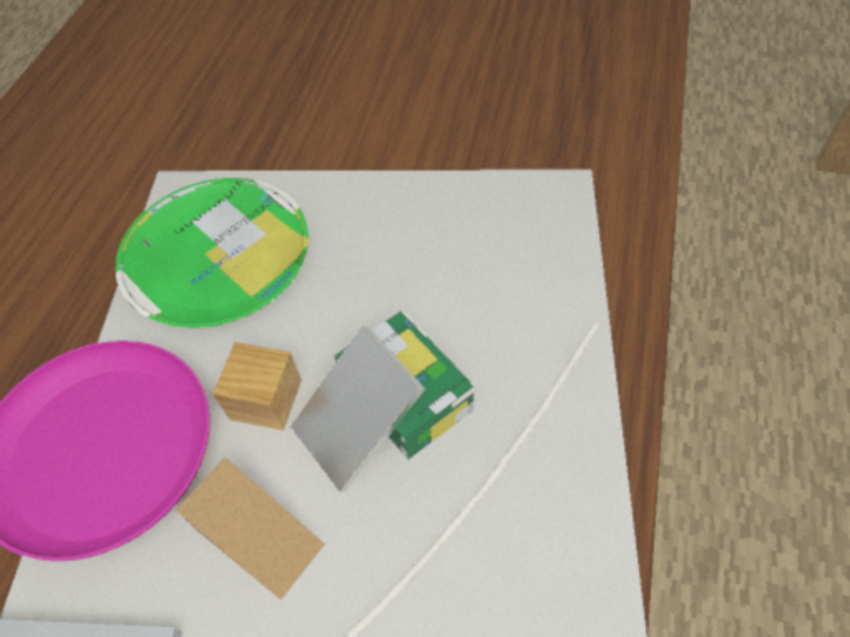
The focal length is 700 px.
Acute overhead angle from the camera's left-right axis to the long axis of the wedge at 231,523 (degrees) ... 36
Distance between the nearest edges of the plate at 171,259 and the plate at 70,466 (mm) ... 26
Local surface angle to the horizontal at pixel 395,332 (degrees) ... 0
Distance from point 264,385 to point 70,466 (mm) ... 163
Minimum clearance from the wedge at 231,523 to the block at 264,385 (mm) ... 44
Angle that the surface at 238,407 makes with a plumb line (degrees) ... 0
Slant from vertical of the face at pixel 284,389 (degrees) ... 2
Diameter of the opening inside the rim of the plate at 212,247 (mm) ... 165
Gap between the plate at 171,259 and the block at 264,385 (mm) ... 44
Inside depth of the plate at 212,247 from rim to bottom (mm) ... 10
